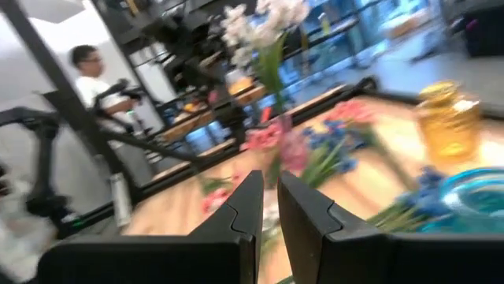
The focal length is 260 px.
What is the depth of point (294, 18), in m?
0.364
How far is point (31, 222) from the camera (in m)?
2.426
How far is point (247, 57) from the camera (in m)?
0.427
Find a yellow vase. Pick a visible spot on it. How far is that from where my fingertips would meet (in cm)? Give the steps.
Where the fingertips would meet: at (275, 183), depth ≈ 10.9 cm
Yellow vase: at (446, 111), depth ≈ 32.6 cm
Forward = object depth - fingertip depth = 32.6 - 10.9 = 21.7 cm
Right of the fingertips ≈ 24.3 cm
Down from the fingertips ≈ -5.4 cm
Total distance = sqrt(forward^2 + right^2 + down^2) = sqrt(21.7^2 + 24.3^2 + (-5.4)^2) = 33.0 cm
